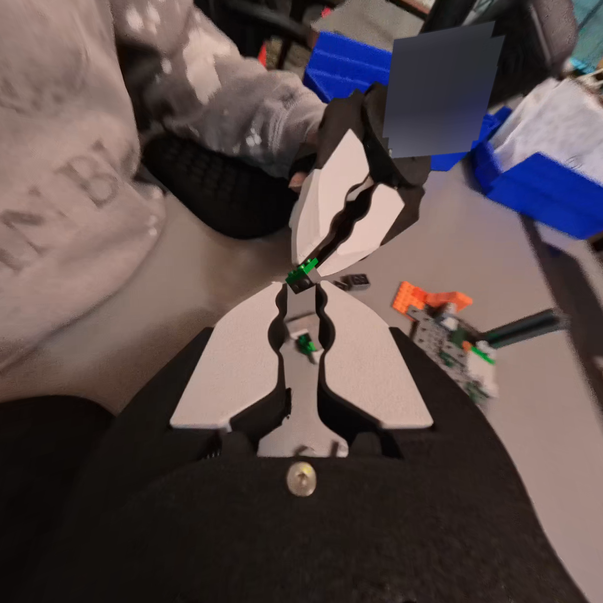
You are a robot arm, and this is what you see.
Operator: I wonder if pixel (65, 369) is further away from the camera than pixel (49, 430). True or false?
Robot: true
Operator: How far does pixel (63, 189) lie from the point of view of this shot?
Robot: Around 5.9 inches.
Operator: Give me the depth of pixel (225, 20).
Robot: That's 25.6 inches.
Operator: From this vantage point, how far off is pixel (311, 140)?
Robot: It's roughly 9.5 inches from the lens.
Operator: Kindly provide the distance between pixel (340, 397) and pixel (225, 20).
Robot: It's about 38.2 inches.
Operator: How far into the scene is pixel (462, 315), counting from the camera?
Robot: Estimated at 12.5 inches.
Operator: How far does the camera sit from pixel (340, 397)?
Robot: Estimated at 2.7 inches.
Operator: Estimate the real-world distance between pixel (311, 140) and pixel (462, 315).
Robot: Estimated: 10.5 inches.
